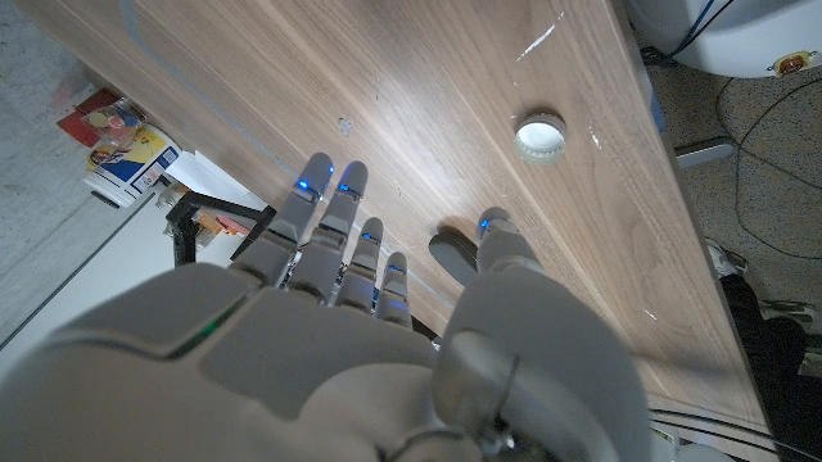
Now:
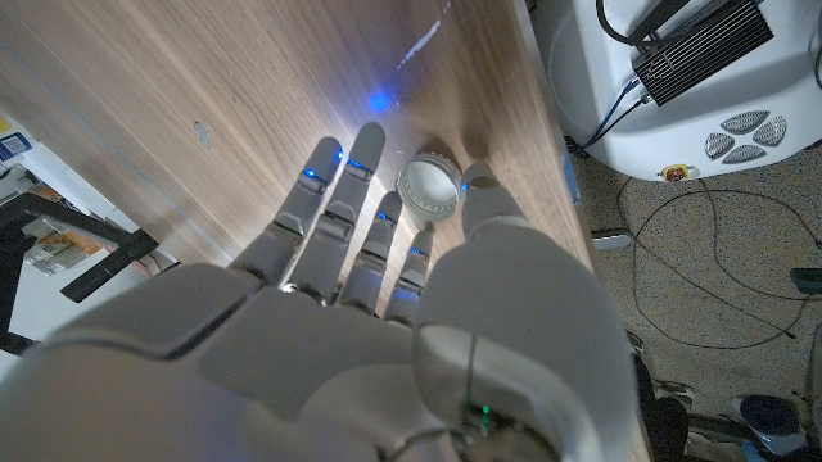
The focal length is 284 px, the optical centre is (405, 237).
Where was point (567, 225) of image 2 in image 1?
[654, 151]
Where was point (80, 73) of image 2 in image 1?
[249, 97]
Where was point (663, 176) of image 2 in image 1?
[775, 70]
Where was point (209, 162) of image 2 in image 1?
[346, 146]
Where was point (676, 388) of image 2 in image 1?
[791, 307]
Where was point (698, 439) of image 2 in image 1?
[817, 359]
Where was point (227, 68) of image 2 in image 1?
[376, 78]
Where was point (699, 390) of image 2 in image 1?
[820, 308]
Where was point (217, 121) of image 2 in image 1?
[360, 115]
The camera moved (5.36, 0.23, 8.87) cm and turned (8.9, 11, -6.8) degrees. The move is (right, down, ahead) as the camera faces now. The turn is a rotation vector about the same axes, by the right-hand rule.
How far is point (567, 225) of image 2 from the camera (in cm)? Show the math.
In image 1: (654, 151)
Lens distortion: small
Corrected for the turn = (654, 151) rotated by (-8.9, -11, 6.8) degrees = (571, 228)
Shift in x = 571 - 567 = 4 px, too small to triangulate
Depth by eye ~ 15.7 cm
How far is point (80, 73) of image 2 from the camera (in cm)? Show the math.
In image 1: (249, 97)
Lens distortion: small, but non-square pixels can throw off triangulation
Depth by eye ~ 28.2 cm
